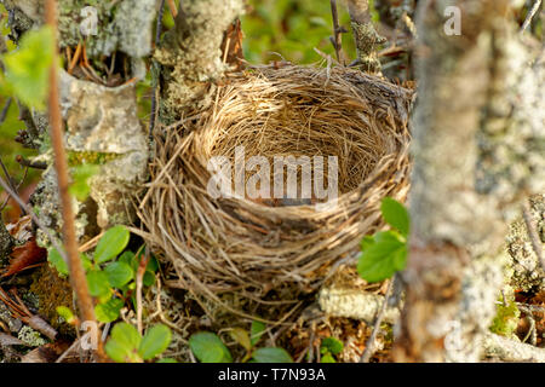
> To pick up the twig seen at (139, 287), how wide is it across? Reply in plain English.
My estimate is 0.2 cm.
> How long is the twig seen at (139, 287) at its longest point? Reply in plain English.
Estimated 4.0 cm.
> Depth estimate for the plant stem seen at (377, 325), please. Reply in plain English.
31.1 cm from the camera.
